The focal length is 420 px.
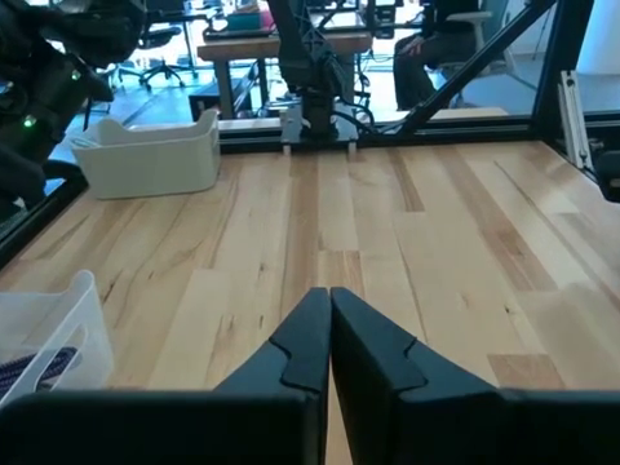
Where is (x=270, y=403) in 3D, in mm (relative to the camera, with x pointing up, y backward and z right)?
(-14, -35, -3)

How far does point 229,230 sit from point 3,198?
0.247m

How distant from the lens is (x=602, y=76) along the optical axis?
3509 millimetres

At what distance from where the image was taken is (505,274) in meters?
0.416

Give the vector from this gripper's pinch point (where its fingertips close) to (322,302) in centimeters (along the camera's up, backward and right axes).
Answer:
(0.4, 1.5, -0.3)

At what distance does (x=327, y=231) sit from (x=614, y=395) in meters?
0.462

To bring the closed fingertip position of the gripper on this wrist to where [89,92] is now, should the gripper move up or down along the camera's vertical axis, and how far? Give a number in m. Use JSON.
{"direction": "up", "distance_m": 0.155}

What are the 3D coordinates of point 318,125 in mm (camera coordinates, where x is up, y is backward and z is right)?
(176, -694, 13)

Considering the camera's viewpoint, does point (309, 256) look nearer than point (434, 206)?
Yes

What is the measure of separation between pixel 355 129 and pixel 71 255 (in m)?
0.467

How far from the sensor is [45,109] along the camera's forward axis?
358 millimetres

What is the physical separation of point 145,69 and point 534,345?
4257 millimetres

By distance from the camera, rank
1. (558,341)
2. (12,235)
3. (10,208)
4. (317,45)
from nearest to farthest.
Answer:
(10,208) < (558,341) < (12,235) < (317,45)

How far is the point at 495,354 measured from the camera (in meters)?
0.335

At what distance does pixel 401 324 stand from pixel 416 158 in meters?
0.367

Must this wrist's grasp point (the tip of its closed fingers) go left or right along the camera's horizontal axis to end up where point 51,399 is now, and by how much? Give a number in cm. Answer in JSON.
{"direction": "left", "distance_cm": 2.7}

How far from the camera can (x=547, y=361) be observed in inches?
12.87

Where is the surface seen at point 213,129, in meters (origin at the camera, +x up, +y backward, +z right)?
(0.148, -0.600, -0.139)

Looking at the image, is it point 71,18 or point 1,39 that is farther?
point 71,18

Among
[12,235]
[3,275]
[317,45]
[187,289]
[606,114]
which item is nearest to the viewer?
[187,289]

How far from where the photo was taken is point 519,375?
0.318 metres

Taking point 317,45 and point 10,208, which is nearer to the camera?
point 10,208

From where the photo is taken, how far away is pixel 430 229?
1.614 feet

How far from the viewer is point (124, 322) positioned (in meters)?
0.384

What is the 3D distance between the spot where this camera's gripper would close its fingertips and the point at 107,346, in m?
0.292

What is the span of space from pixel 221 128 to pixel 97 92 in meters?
0.392

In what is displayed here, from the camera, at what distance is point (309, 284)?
41.8 cm
